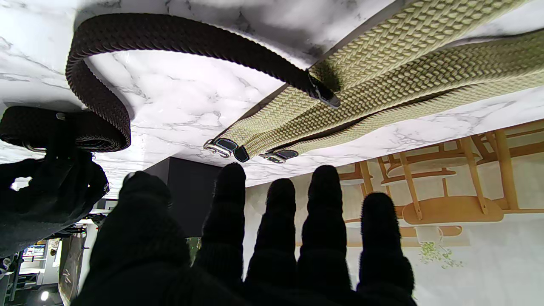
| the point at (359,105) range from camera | 22.5 cm. |
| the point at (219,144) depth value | 34.8 cm. |
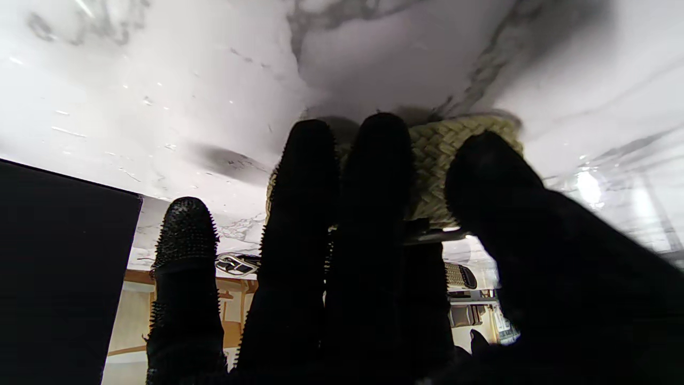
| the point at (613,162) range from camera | 13.8 cm. |
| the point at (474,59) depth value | 8.1 cm. |
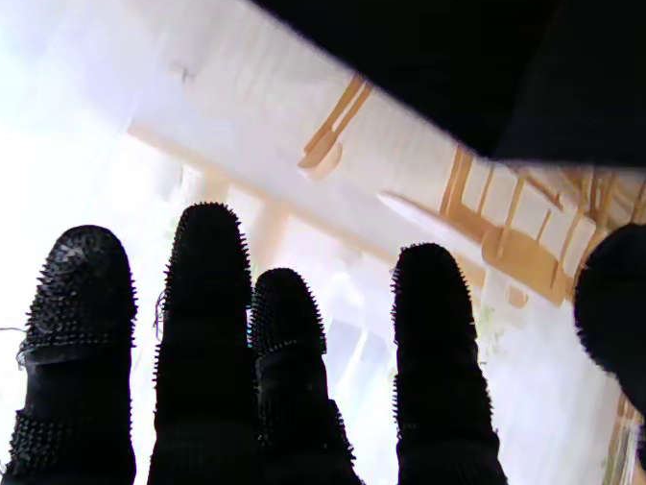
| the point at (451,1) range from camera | 16.8 cm. |
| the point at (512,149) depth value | 17.5 cm. |
